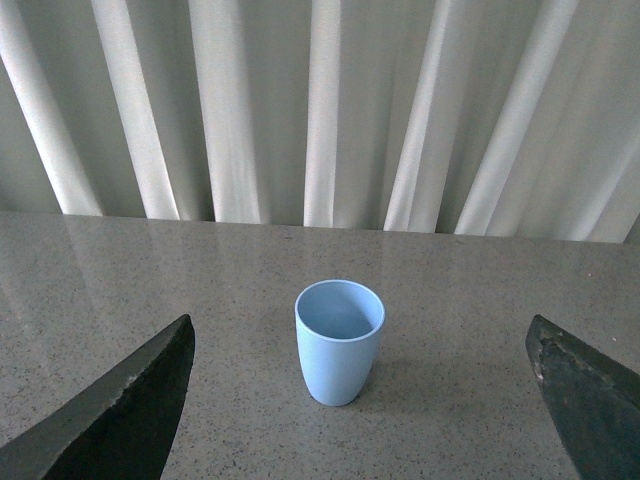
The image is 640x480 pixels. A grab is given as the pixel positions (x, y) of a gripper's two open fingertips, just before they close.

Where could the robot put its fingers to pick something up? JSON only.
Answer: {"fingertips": [[288, 329], [388, 338]]}

